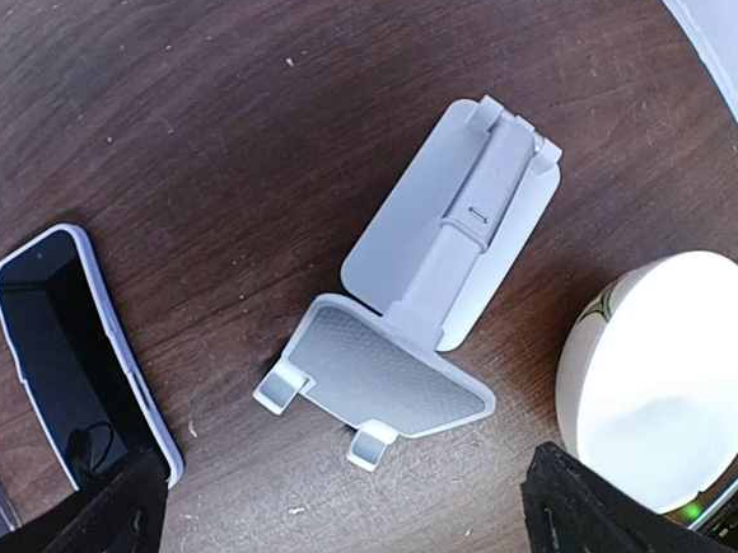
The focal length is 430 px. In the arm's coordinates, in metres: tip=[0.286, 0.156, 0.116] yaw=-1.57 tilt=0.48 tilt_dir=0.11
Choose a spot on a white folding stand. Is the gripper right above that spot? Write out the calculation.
White folding stand: pixel (437, 252)
Spot straight below the gripper: (353, 400)
Offset right in the picture ≈ 0.032 m
Offset up in the picture ≈ 0.057 m
Picture right, in the arm's axes = (cos(yaw), sin(yaw)) = (cos(-1.57), sin(-1.57)) = (0.001, -1.000)
Picture up, in the arm's axes = (-sin(yaw), cos(yaw)) = (1.000, 0.001)
Move = offset right · picture right + offset up · picture up = 0.032 · (0.001, -1.000) + 0.057 · (1.000, 0.001) = (0.057, -0.032) m
New position = tip + move = (0.286, 0.156) + (0.057, -0.032) = (0.343, 0.124) m
Distance to move = √(0.057² + (-0.032)²) = 0.065 m
Lined up (within 0.02 m)? 0.065 ≥ 0.02, so no
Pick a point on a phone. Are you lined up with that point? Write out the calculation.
Phone: pixel (78, 370)
Spot straight below the gripper: (353, 400)
Offset right in the picture ≈ -0.144 m
Offset up in the picture ≈ -0.001 m
Picture right, in the arm's axes = (cos(yaw), sin(yaw)) = (cos(-1.57), sin(-1.57)) = (0.001, -1.000)
Picture up, in the arm's axes = (-sin(yaw), cos(yaw)) = (1.000, 0.001)
Move = offset right · picture right + offset up · picture up = -0.144 · (0.001, -1.000) + (-0.001) · (1.000, 0.001) = (-0.001, 0.144) m
New position = tip + move = (0.286, 0.156) + (-0.001, 0.144) = (0.285, 0.300) m
Distance to move = √((-0.001)² + 0.144²) = 0.144 m
Lined up (within 0.02 m)? 0.144 ≥ 0.02, so no
